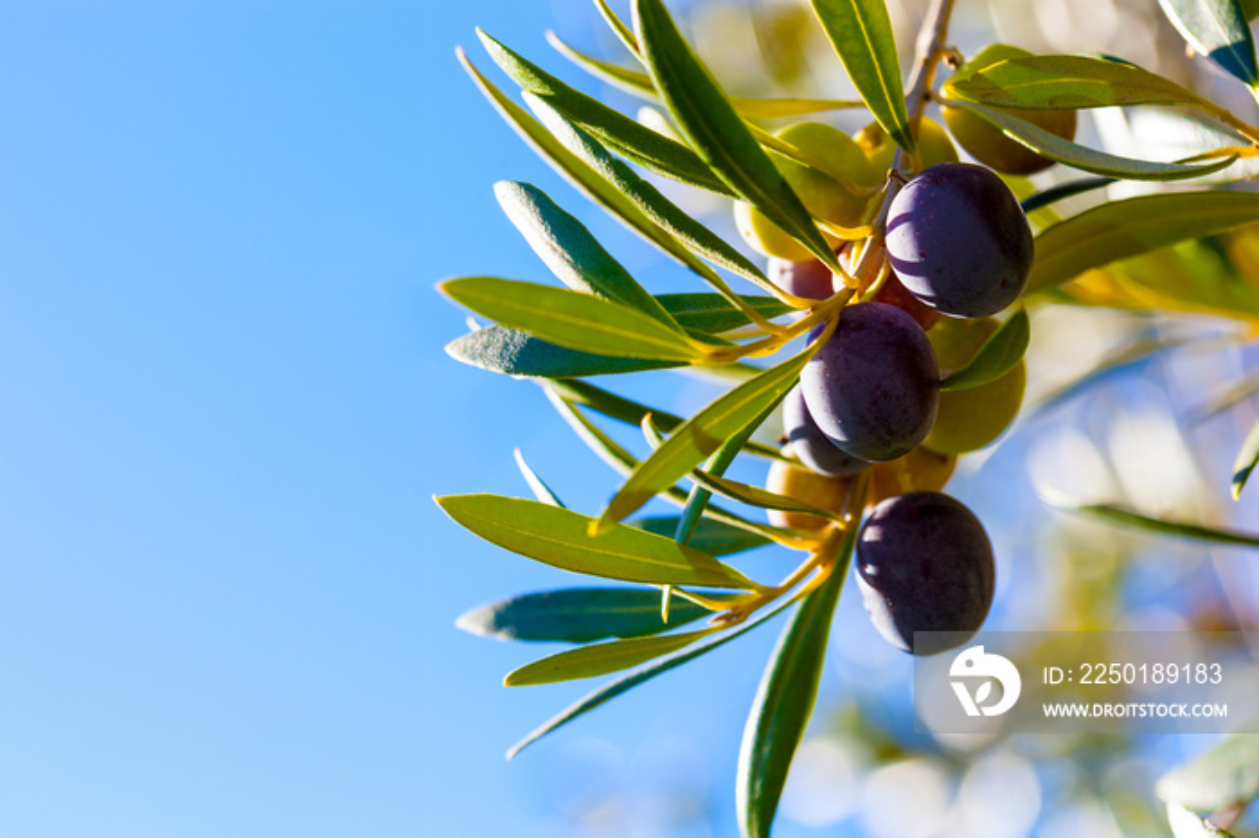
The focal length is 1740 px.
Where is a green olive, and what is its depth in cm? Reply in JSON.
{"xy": [977, 401], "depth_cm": 24.4}
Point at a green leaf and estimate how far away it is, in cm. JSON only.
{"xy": [587, 549], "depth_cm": 23.2}
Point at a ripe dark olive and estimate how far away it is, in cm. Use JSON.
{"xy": [925, 570], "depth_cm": 23.8}
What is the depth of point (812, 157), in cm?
23.9
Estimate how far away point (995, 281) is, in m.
0.216
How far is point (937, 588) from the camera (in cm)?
24.0
